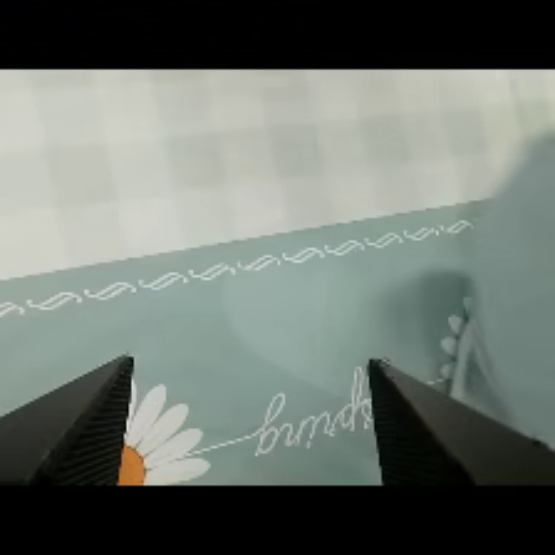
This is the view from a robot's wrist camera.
Q1. Is the spot at <100, 85> or the spot at <511, 412> the nearer one?
Options: the spot at <511, 412> | the spot at <100, 85>
A1. the spot at <100, 85>

Q2. Where along the depth axis is the spot at <139, 330>, counting from the camera?
Options: 62 cm | 39 cm
A2. 39 cm

Q3. I'd like the distance from the camera to the spot at <229, 447>.
Options: 20 cm | 40 cm | 10 cm
A3. 40 cm

Q4. How far is the spot at <139, 330> located from the spot at <100, 85>?
Options: 11 cm | 8 cm | 16 cm | 6 cm
A4. 16 cm

Q5. Say the depth of the spot at <474, 142>.
Options: 50 cm | 99 cm
A5. 50 cm

Q6. Camera distance of the spot at <167, 419>?
Options: 39 cm | 84 cm
A6. 39 cm

Q7. What's the distance to the spot at <58, 286> from the camera position?
Options: 37 cm | 68 cm
A7. 37 cm

